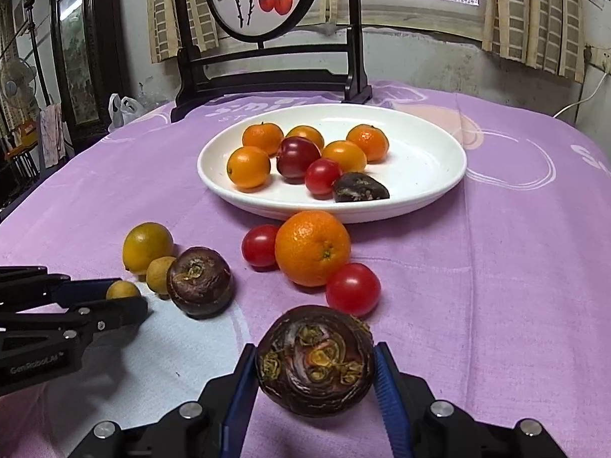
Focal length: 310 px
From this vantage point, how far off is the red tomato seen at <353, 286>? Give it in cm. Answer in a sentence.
The red tomato seen at <353, 286> sits 16.0 cm from the camera.
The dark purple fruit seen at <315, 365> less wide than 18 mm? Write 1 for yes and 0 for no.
0
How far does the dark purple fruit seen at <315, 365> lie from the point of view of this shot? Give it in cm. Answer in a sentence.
Relative to the camera, the dark purple fruit seen at <315, 365> sits at a depth of 10.3 cm.
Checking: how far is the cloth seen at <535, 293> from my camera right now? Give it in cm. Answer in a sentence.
From where the picture was taken, the cloth seen at <535, 293> is about 16.7 cm away.
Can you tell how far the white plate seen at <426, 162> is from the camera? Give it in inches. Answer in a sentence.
Relative to the camera, the white plate seen at <426, 162> sits at a depth of 11.3 in.
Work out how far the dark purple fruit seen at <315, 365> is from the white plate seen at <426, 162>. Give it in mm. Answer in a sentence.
The dark purple fruit seen at <315, 365> and the white plate seen at <426, 162> sit about 258 mm from each other.
